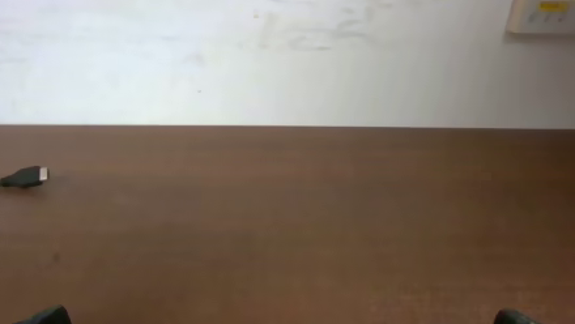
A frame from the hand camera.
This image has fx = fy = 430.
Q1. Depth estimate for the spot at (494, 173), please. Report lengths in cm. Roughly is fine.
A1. 52 cm

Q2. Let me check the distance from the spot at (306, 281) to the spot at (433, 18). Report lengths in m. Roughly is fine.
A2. 0.41 m

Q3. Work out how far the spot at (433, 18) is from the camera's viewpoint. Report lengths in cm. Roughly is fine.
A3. 57 cm

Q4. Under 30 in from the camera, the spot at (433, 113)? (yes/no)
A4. Yes

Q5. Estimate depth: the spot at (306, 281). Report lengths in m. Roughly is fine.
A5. 0.34 m

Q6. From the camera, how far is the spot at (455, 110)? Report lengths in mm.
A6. 633 mm

